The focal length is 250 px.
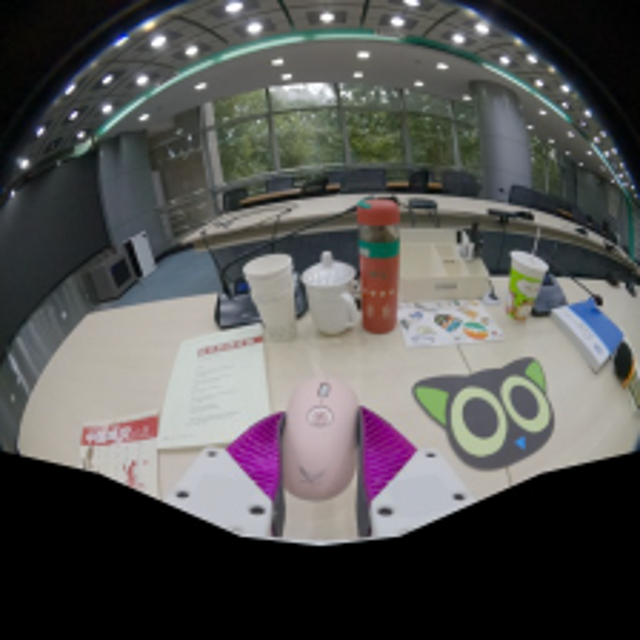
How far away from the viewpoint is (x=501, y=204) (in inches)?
70.00

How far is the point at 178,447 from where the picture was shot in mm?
262

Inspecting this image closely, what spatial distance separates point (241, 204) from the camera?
10.279 ft

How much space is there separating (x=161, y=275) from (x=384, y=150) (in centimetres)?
468.2

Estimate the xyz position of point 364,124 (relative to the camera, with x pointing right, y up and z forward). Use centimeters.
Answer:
(85.4, 380.4, 370.1)

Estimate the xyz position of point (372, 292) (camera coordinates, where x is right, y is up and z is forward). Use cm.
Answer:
(8.4, 4.2, 39.4)

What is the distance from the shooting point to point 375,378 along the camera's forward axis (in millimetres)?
353

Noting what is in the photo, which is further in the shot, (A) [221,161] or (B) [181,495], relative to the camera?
(A) [221,161]

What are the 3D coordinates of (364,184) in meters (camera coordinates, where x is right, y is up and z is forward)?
(0.455, 1.401, 2.303)

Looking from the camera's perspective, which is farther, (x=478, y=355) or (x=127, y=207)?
(x=127, y=207)

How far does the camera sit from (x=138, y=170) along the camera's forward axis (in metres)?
3.143

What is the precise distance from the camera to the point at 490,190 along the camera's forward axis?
2910 millimetres

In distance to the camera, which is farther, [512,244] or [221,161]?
[221,161]

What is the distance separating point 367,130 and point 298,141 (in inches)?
53.91

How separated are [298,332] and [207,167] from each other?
16.750ft

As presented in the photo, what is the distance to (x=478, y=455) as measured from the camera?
21.7 cm

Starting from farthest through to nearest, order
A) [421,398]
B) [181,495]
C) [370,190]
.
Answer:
[370,190] > [421,398] > [181,495]

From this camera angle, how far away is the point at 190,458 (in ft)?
0.849

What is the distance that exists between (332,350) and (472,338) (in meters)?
0.256

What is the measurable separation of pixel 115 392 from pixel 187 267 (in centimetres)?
360.4

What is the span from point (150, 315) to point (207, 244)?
1.122 meters

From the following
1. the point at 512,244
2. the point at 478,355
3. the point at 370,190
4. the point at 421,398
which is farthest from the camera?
the point at 370,190

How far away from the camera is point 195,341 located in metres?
0.462
